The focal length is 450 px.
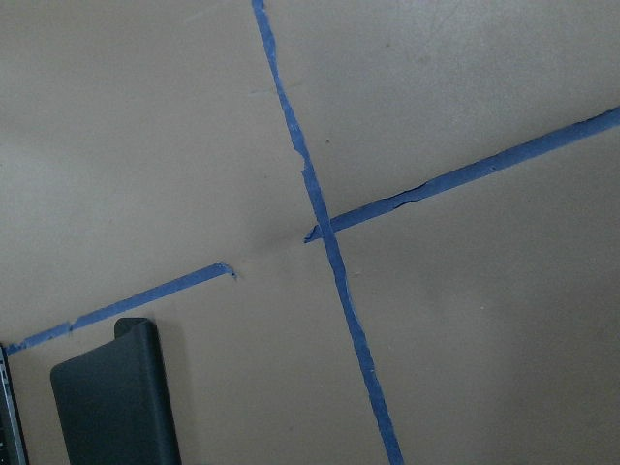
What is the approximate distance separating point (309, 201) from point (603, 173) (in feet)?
0.583

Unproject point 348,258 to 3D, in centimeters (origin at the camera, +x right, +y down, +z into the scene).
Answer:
(2.5, 1.8, 30.5)

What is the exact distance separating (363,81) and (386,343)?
6.93 inches

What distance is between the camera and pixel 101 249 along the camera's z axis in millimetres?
399

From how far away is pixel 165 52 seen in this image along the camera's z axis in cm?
37.7

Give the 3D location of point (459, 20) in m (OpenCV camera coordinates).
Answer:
(0.093, -0.132, 0.281)

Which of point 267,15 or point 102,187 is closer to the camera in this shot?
point 267,15

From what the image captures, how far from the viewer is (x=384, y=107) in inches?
11.77

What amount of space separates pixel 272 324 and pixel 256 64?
0.195 m

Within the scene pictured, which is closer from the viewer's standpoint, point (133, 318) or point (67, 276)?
point (133, 318)

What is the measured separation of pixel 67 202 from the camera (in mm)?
419

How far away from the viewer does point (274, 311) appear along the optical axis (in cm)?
32.6

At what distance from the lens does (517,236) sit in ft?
0.863

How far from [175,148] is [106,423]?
9.45 inches

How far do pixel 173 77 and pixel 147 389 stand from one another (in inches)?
10.04

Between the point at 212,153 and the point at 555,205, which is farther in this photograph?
the point at 212,153

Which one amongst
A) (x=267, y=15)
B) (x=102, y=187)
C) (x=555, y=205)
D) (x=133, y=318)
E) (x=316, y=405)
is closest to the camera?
(x=555, y=205)

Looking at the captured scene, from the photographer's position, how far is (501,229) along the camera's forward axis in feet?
0.876

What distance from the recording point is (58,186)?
42.4cm

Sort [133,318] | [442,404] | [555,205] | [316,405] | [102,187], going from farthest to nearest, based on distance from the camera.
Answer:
[102,187] > [133,318] > [316,405] > [442,404] > [555,205]

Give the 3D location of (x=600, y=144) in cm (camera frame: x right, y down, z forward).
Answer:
(16.0, -4.8, 24.8)

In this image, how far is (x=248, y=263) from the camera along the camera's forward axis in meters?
0.337

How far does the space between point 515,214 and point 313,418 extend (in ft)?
0.622
